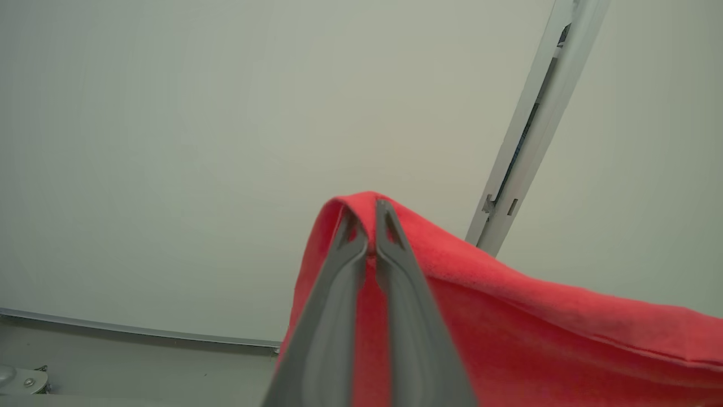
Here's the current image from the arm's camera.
The distance between the lens and the surface at x=194, y=63 is 38.6 centimeters.
Of the two, the surface at x=516, y=240 and the plain pale wall near x=170, y=142, the farther is the surface at x=516, y=240.
Judging by eye, the surface at x=514, y=32 is 38.3 centimeters from the camera.
Along the camera's viewing axis, the surface at x=497, y=188 is 48.5 centimeters out.
The segment joining the surface at x=516, y=240 and the plain pale wall near x=170, y=142 has a length of 63.7 centimeters.
The actual distance between the surface at x=477, y=113 and the surface at x=514, y=32 is close to 11.9 centimeters.
The distance between the camera and the surface at x=59, y=207 comes out to 46.5 centimeters.
